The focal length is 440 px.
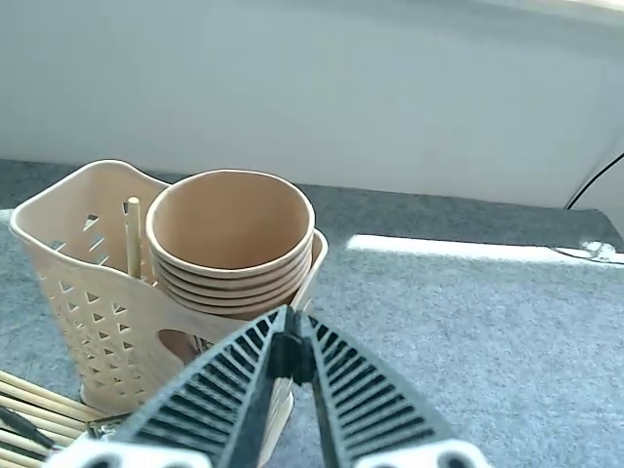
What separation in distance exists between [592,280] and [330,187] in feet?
1.05

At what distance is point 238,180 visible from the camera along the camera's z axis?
223 mm

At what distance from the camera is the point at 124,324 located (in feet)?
0.73

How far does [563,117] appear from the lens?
0.53 m

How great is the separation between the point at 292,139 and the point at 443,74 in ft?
0.60

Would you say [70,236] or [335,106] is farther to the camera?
[335,106]

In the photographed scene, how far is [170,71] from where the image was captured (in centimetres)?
46.3

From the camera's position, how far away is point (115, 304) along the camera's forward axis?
0.21 m

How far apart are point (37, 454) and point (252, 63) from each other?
38.4 centimetres

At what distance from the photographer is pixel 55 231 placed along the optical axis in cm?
23.7

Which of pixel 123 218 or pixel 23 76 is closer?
pixel 123 218

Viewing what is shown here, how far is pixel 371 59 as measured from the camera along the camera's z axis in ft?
1.54

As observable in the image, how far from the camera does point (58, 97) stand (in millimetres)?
474

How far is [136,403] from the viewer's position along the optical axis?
27.9 cm

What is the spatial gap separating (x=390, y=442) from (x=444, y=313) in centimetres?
35.8

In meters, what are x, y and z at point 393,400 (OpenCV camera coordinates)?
(0.015, 0.035, 0.092)

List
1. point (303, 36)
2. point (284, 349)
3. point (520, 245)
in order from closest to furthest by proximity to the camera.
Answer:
point (284, 349), point (303, 36), point (520, 245)

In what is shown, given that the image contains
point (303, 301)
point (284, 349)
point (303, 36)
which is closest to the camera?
point (284, 349)

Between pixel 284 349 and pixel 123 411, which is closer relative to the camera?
pixel 284 349

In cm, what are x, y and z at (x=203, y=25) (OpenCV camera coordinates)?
(-11.8, -20.6, 43.5)

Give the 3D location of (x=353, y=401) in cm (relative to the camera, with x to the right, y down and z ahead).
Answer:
(0.6, 3.5, 9.3)

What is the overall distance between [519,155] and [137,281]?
50.5cm

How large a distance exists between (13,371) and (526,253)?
50.9 cm
